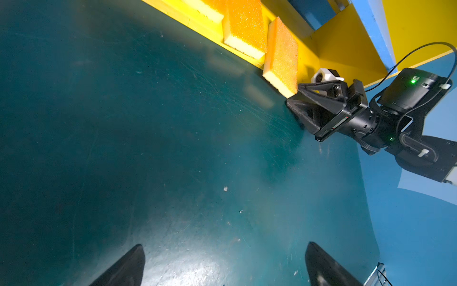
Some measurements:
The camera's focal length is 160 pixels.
Tell me how to nudge the arm so it's aiming right at the orange sponge at <216, 11>. (in centimeters)
Answer: 0.8 left, then 14.6 up
How far is the orange sponge at <216, 11> in front of your fingers, counting only the direction they point? (in centimeters) Leave out the unit.
Answer: 18.3
